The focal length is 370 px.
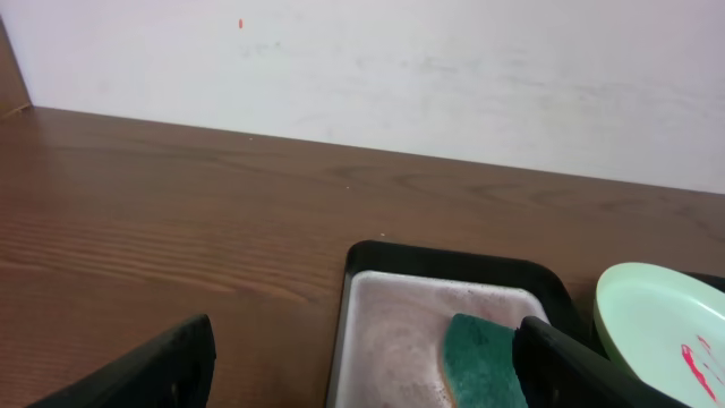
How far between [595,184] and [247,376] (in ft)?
1.983

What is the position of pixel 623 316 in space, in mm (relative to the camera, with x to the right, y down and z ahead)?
(219, 95, 310)

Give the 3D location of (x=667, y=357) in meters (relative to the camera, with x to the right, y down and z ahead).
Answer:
(0.236, 0.119, 0.285)

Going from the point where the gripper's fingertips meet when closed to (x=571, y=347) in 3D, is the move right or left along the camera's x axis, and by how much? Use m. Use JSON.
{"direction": "right", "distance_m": 0.043}

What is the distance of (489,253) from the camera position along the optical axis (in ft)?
1.330

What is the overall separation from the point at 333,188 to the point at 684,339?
0.381 m

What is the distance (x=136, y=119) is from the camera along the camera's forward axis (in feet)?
1.951

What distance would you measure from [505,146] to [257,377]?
1.686 feet

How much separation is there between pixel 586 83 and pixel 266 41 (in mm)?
480

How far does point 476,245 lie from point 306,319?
0.214 m

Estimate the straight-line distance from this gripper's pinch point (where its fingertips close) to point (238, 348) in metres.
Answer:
0.207

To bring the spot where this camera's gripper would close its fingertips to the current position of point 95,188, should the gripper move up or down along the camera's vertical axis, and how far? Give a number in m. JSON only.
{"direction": "up", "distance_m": 0.052}

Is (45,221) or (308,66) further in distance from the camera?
(308,66)

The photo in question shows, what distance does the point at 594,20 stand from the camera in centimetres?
51.1

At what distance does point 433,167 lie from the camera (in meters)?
0.580

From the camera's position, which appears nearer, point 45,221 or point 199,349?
point 199,349

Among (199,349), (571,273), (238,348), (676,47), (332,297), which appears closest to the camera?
(199,349)

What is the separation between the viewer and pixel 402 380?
0.250m

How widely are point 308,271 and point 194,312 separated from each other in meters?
0.102

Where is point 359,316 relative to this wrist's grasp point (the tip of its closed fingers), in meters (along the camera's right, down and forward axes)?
(-0.004, 0.055, 0.196)

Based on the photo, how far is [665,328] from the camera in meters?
0.310

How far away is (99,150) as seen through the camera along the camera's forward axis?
494 mm

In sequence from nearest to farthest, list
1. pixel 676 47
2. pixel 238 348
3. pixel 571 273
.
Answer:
pixel 238 348
pixel 571 273
pixel 676 47

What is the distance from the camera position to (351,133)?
59.6cm

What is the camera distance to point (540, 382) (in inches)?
3.25

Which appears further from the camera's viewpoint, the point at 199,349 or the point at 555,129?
the point at 555,129

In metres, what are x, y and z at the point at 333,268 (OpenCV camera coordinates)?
(-0.031, 0.060, 0.354)
